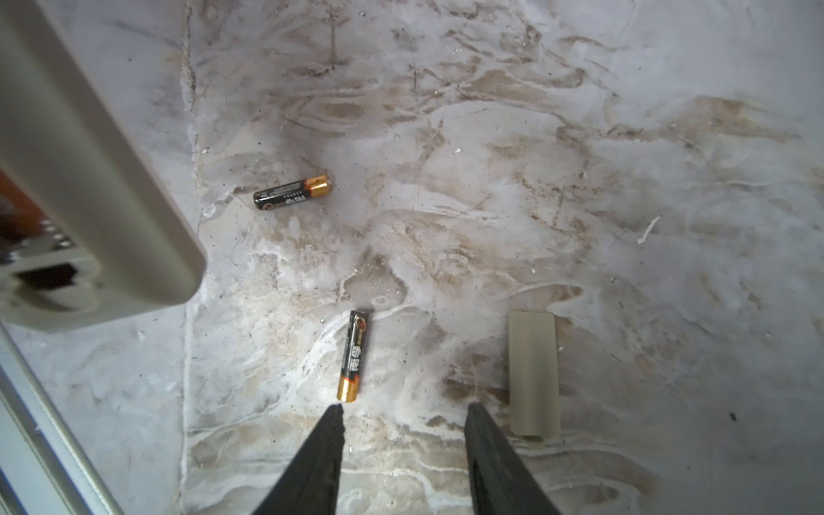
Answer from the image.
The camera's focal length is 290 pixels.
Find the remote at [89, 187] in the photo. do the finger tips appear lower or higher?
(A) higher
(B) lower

B

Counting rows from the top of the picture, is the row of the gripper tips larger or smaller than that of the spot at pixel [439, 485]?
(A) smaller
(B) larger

A

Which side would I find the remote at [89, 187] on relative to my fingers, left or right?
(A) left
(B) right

A

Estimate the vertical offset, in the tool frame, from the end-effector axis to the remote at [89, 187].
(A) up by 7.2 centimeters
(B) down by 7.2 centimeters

A

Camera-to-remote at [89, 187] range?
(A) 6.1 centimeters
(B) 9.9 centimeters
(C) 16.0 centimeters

A

